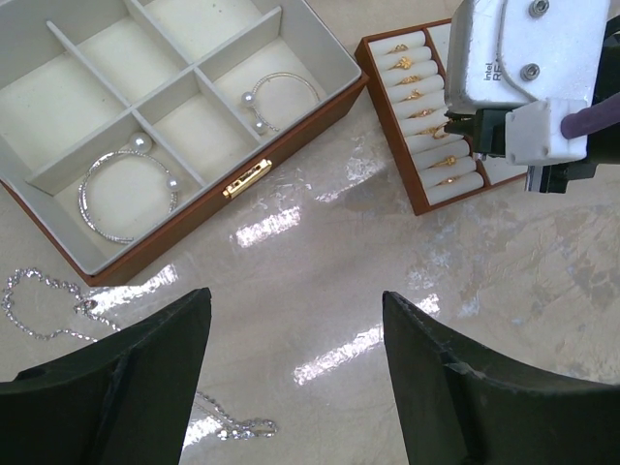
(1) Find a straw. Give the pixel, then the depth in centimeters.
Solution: not in the image
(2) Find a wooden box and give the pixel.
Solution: (291, 126)
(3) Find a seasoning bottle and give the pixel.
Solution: no seasoning bottle in this image
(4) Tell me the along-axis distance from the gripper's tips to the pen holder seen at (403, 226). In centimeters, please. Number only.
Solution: can't see any pen holder
